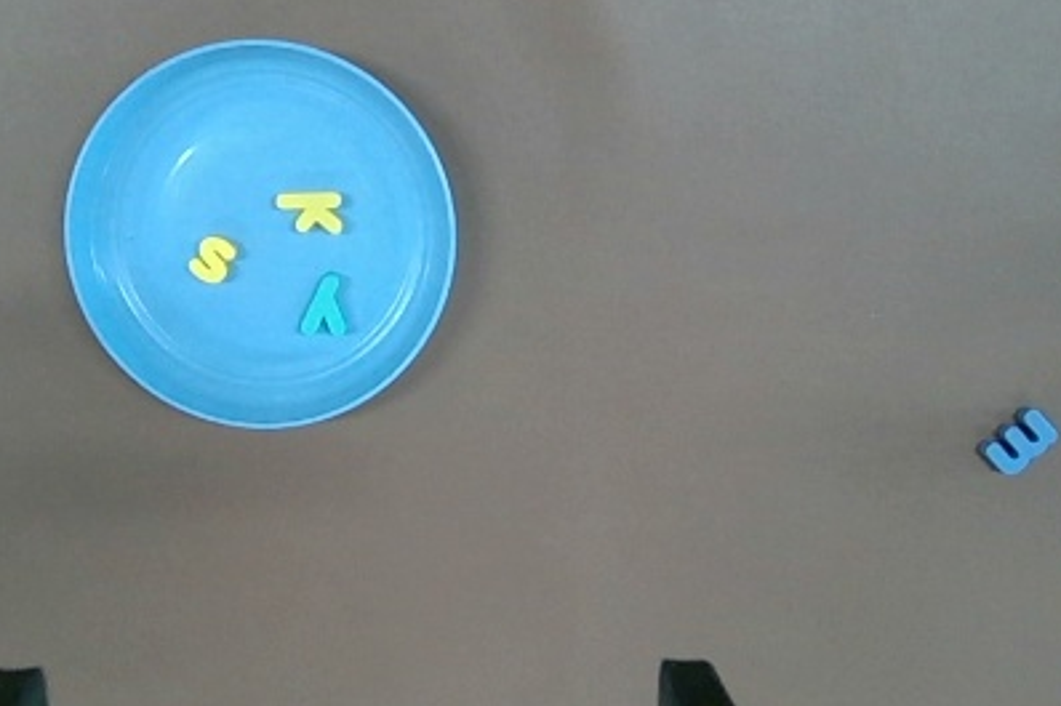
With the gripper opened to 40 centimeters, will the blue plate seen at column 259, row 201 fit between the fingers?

yes

